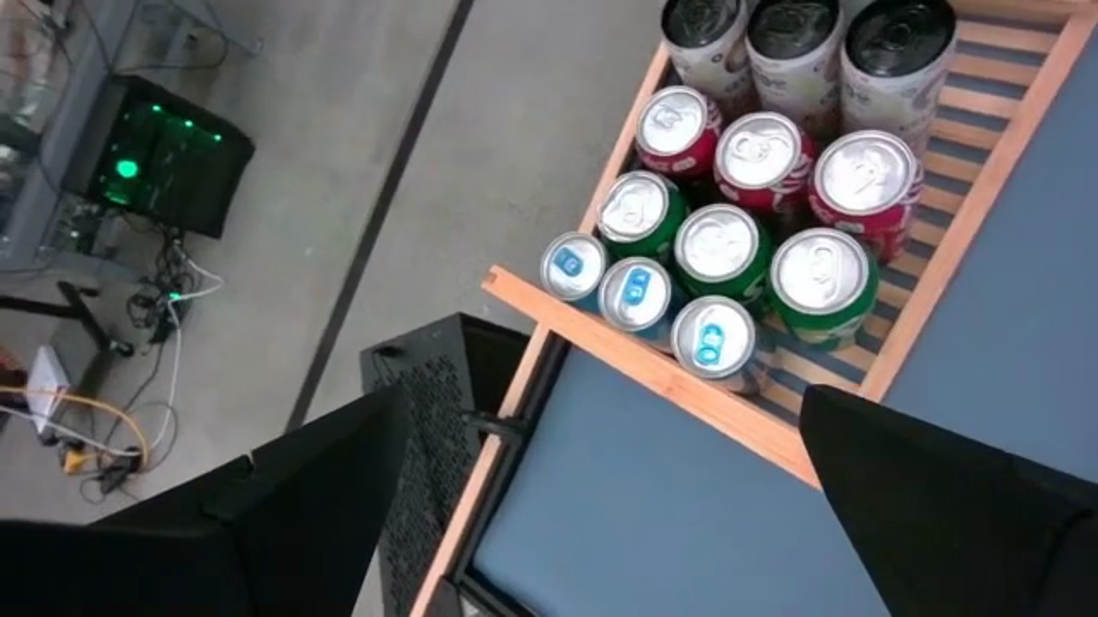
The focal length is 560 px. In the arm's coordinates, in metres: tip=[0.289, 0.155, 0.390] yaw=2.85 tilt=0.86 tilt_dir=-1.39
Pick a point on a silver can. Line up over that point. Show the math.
Silver can: pixel (573, 259)
Where the gripper would land: (802, 509)
Gap right in the picture ≈ -0.111 m
Gap up in the picture ≈ 0.164 m
Picture right, in the arm's axes = (cos(yaw), sin(yaw)) = (cos(2.85), sin(2.85)) = (-0.958, 0.287)
Picture up, in the arm's axes = (-sin(yaw), cos(yaw)) = (-0.287, -0.958)
Move = gap right · picture right + gap up · picture up = -0.111 · (-0.958, 0.287) + 0.164 · (-0.287, -0.958) = (0.059, -0.189) m
New position = tip + move = (0.289, 0.155) + (0.059, -0.189) = (0.348, -0.034) m
Distance to move = √(0.059² + (-0.189)²) = 0.198 m
Already lined up (within 0.02 m)? 0.198 ≥ 0.02, so no
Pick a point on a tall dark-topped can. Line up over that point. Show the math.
Tall dark-topped can: pixel (901, 35)
Where the gripper would land: (802, 509)
Gap right in the picture ≈ 0.108 m
Gap up in the picture ≈ 0.240 m
Picture right, in the arm's axes = (cos(yaw), sin(yaw)) = (cos(2.85), sin(2.85)) = (-0.958, 0.287)
Picture up, in the arm's axes = (-sin(yaw), cos(yaw)) = (-0.287, -0.958)
Move = gap right · picture right + gap up · picture up = 0.108 · (-0.958, 0.287) + 0.240 · (-0.287, -0.958) = (-0.172, -0.199) m
New position = tip + move = (0.289, 0.155) + (-0.172, -0.199) = (0.117, -0.044) m
Distance to move = √((-0.172)² + (-0.199)²) = 0.263 m
Already lined up (within 0.02 m)? 0.263 ≥ 0.02, so no
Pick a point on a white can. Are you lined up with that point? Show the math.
White can: pixel (704, 24)
Where the gripper would land: (802, 509)
Gap right in the picture ≈ 0.005 m (measured in the arm's xy plane; from this camera angle, the point appears left of the landing spot)
Gap up in the picture ≈ 0.297 m
Picture right, in the arm's axes = (cos(yaw), sin(yaw)) = (cos(2.85), sin(2.85)) = (-0.958, 0.287)
Picture up, in the arm's axes = (-sin(yaw), cos(yaw)) = (-0.287, -0.958)
Move = gap right · picture right + gap up · picture up = 0.005 · (-0.958, 0.287) + 0.297 · (-0.287, -0.958) = (-0.090, -0.283) m
New position = tip + move = (0.289, 0.155) + (-0.090, -0.283) = (0.199, -0.128) m
Distance to move = √((-0.090)² + (-0.283)²) = 0.297 m
Lined up (within 0.02 m)? 0.297 ≥ 0.02, so no
